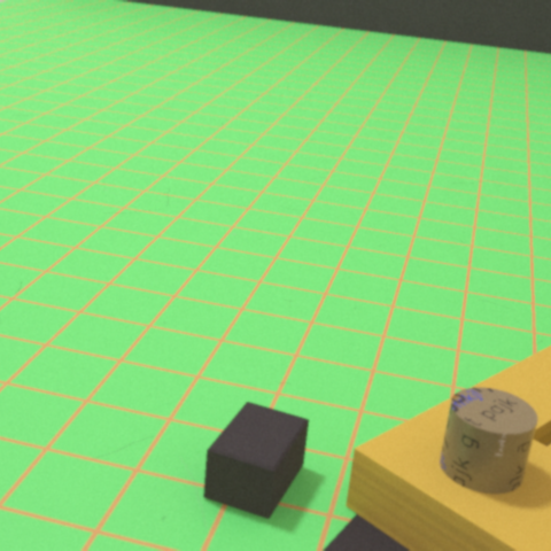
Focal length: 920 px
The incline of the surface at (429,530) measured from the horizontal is 90 degrees.
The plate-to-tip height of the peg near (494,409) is 1.7 centimeters.
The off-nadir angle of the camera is 66 degrees.
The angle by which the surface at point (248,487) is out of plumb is 0 degrees.
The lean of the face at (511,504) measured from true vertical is 90 degrees.
